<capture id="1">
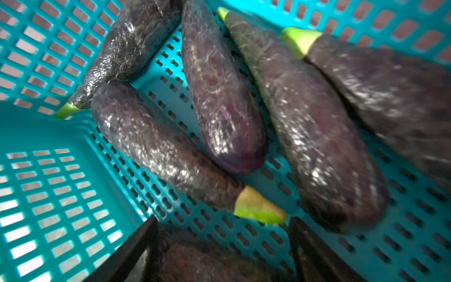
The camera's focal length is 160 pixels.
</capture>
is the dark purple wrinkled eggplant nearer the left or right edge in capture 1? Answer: Left
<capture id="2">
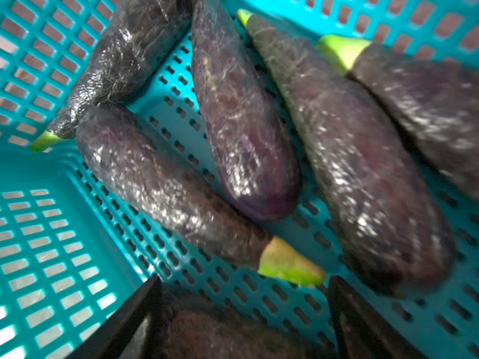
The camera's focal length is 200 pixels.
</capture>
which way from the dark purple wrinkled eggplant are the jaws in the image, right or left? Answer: Right
